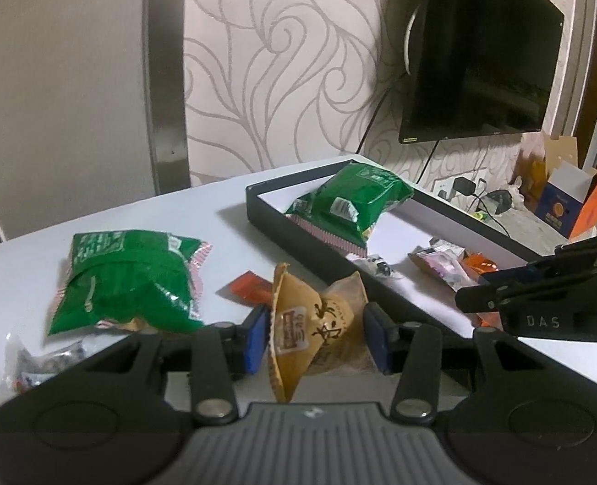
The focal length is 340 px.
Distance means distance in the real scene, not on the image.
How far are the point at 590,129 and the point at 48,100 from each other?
3.377 metres

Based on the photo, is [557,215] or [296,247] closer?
[296,247]

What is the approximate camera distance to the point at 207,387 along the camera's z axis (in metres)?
0.069

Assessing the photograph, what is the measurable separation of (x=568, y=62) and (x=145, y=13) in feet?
6.370

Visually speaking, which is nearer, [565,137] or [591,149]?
[565,137]

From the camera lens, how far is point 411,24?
528 millimetres

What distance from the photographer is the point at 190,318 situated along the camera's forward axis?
0.723 ft

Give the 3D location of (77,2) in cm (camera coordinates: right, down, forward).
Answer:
(-28.4, -29.3, 27.5)

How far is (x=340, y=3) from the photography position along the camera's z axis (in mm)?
512

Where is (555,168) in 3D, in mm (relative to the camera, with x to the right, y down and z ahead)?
(1036, -289, 1064)

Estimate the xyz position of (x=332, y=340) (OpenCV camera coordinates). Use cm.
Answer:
(1.3, 3.7, 12.5)

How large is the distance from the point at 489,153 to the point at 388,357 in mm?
1216

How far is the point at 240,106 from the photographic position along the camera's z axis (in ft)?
1.765

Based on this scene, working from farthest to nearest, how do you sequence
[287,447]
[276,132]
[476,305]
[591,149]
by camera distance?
[591,149]
[276,132]
[476,305]
[287,447]

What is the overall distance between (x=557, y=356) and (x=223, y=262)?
0.320m

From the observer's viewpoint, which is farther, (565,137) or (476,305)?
(565,137)

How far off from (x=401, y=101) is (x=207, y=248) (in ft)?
2.014

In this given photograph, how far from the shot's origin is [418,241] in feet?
1.188

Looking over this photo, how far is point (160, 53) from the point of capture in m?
0.373

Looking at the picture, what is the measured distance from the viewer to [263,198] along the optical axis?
1.222 feet

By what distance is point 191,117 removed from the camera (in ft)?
1.651

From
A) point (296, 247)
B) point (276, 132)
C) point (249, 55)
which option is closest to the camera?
point (296, 247)

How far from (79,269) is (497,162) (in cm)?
133.9
